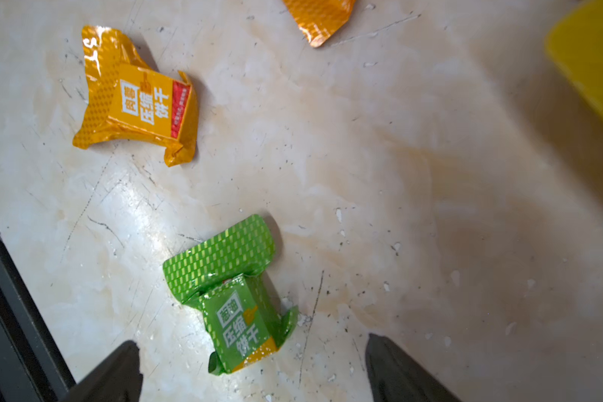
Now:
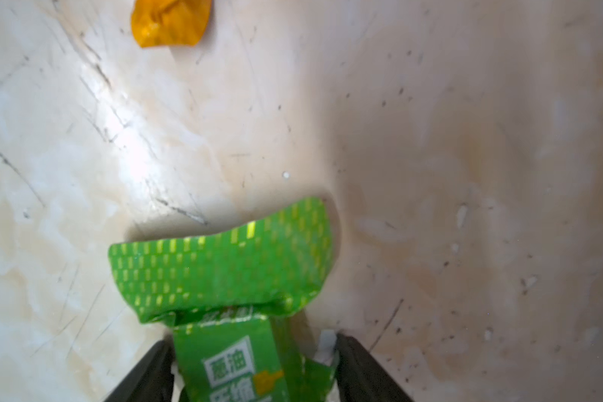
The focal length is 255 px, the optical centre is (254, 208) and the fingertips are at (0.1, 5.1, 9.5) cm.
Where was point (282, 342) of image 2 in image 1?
[255, 290]
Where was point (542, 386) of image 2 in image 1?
[442, 322]
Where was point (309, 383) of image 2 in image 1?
[281, 325]
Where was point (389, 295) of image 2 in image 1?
[314, 268]
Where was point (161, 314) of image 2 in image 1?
[192, 295]
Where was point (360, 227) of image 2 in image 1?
[286, 230]
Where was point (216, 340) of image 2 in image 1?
[221, 297]
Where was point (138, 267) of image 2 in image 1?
[178, 268]
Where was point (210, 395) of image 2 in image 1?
[223, 334]
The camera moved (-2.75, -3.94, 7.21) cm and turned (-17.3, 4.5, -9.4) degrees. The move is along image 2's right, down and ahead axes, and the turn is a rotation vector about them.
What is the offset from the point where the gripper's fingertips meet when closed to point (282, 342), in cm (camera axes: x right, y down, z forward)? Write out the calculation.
In image 1: (255, 290)
Lens distortion: small
With the camera's turn undone = (255, 290) rotated by (17.3, -4.5, 9.4) degrees = (229, 208)
Parallax in y = 208 - 342 = -134 px
Pixels from centre = 208 - 208 = 0 px
Depth = (focal length × move down - pixels from centre × move ahead) / parallax = (255 × (-3.94) - 0 × 7.21) / (-134) = (-1004.7 - 0) / (-134) = -1004.7 / (-134) = 7.5 cm
Right of the camera ≈ 0.8 cm
Down from the camera ≈ 3.7 cm
From the fingertips = (right, down, depth) - fingertips = (0.8, 3.7, 7.5) - (0.1, 5.1, 9.5) = (0.7, -1.4, -2.0) cm
Would closing now pinch that exact spot? no
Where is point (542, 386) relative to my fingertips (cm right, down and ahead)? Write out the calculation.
In image 1: (442, 322)
Lens distortion: small
With the camera's turn undone = (442, 322) rotated by (17.3, -4.5, 9.4) degrees = (385, 258)
Parallax in x = 385 - 542 = -157 px
Pixels from centre = 385 - 254 = 131 px
Depth = (focal length × move right - pixels from centre × move ahead) / parallax = (255 × (-2.75) - 131 × 7.21) / (-157) = (-701.25 - 944.51) / (-157) = -1645.76 / (-157) = 10.5 cm
Right of the camera ≈ 11.9 cm
Down from the camera ≈ 6.9 cm
From the fingertips = (right, down, depth) - fingertips = (11.9, 6.9, 10.5) - (0.1, 5.1, 9.5) = (11.8, 1.8, 1.0) cm
Would closing now pinch that exact spot? no
